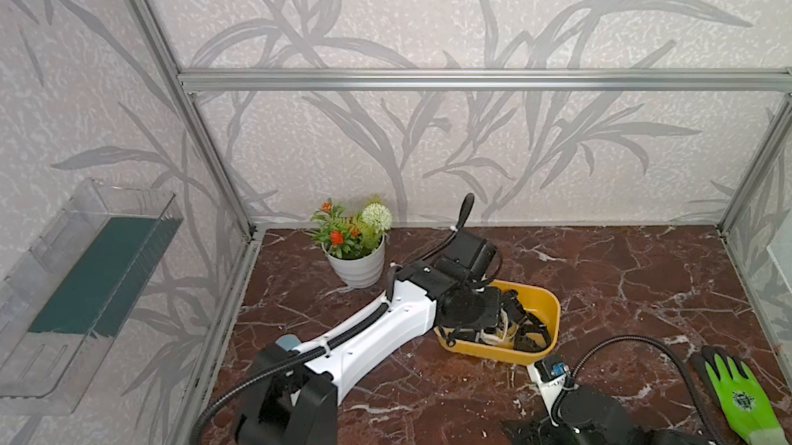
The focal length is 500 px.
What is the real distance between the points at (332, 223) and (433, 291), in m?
0.442
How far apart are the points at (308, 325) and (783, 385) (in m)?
0.949
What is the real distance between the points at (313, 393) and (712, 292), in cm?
93.5
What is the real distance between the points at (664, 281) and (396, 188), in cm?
65.2
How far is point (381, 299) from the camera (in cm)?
60.1
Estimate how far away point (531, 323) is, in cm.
104.2
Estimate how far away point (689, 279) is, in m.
1.134
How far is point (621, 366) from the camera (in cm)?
99.4
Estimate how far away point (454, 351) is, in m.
1.005
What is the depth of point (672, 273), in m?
1.150
